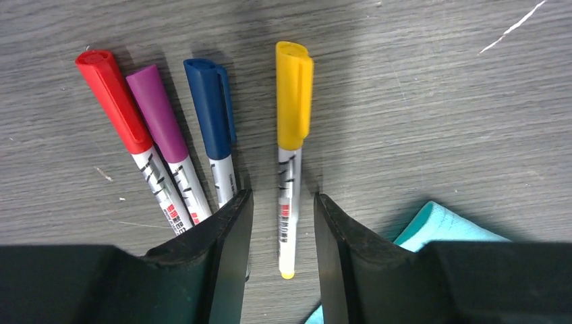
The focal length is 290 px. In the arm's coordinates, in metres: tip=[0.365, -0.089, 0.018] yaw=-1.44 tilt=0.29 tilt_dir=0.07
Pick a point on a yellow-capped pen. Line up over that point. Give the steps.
Yellow-capped pen: at (290, 169)
Where the gripper would land: (281, 198)
Gap right in the image ≈ 0.004 m
Gap up in the image ≈ 0.024 m
Image right, in the arm's axes = (cos(yaw), sin(yaw)) = (cos(-1.44), sin(-1.44)) = (0.130, -0.991)
Image up, in the arm's axes = (-sin(yaw), cos(yaw)) = (0.991, 0.130)
Move = gap right × image right + gap up × image up = 0.004 × (0.130, -0.991) + 0.024 × (0.991, 0.130) = (0.024, -0.001) m
Goal = tip + move = (0.365, -0.089) + (0.024, -0.001) = (0.389, -0.090) m
Distance to move = √(0.024² + (-0.001)²) = 0.024 m
Lined up before moving (within 0.02 m)? 0.024 ≥ 0.02, so no
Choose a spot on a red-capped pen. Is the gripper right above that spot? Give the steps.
Red-capped pen: at (125, 128)
Where the gripper would land: (281, 198)
Gap right in the image ≈ -0.063 m
Gap up in the image ≈ 0.045 m
Image right, in the arm's axes = (cos(yaw), sin(yaw)) = (cos(-1.44), sin(-1.44)) = (0.130, -0.991)
Image up, in the arm's axes = (-sin(yaw), cos(yaw)) = (0.991, 0.130)
Move = gap right × image right + gap up × image up = -0.063 × (0.130, -0.991) + 0.045 × (0.991, 0.130) = (0.036, 0.068) m
Goal = tip + move = (0.365, -0.089) + (0.036, 0.068) = (0.401, -0.021) m
Distance to move = √(0.036² + 0.068²) = 0.077 m
Lined up (within 0.02 m)? 0.077 ≥ 0.02, so no
